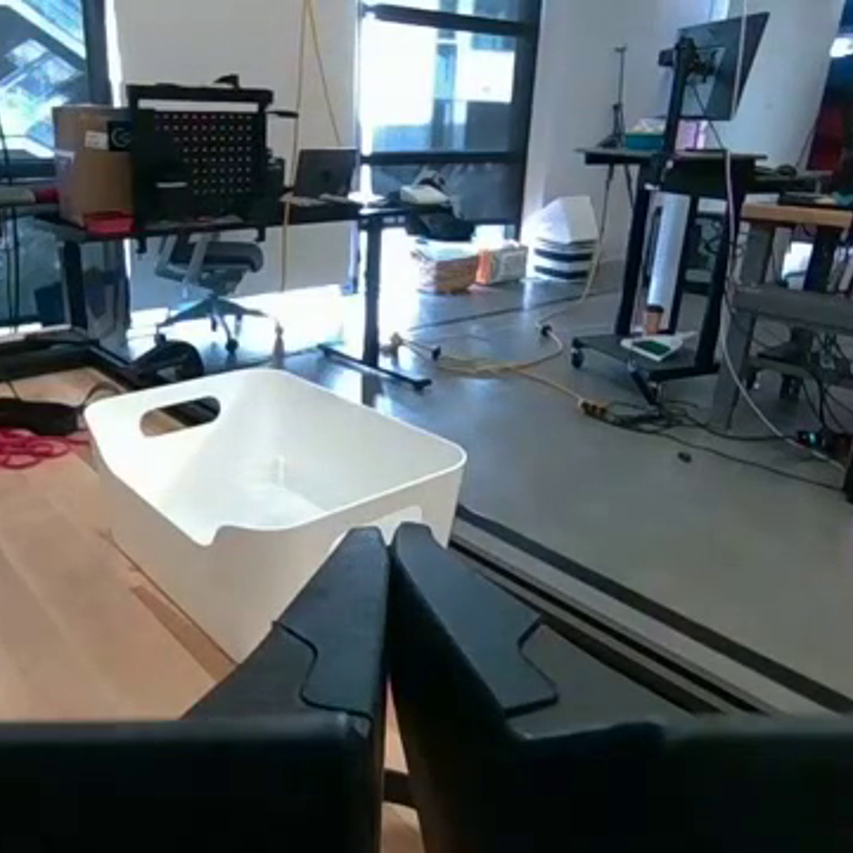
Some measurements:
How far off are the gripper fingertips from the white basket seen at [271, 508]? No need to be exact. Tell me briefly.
40 cm away.
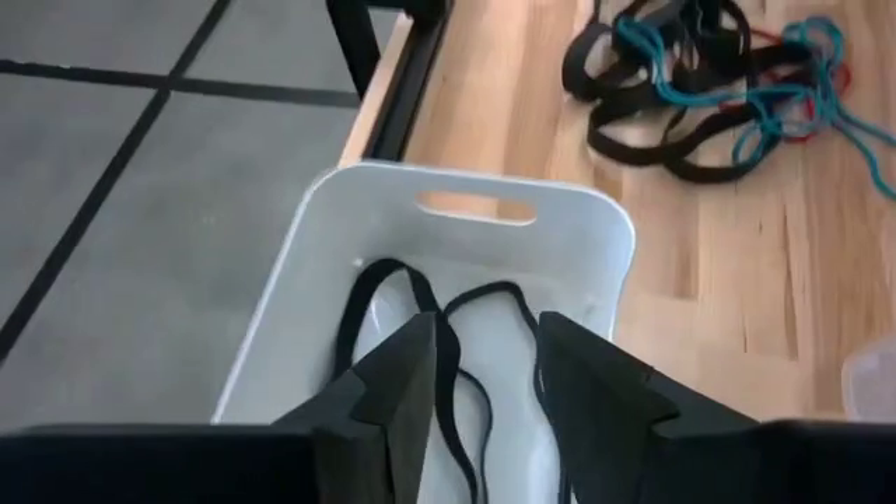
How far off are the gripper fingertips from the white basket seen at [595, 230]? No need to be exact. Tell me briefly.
10 cm away.
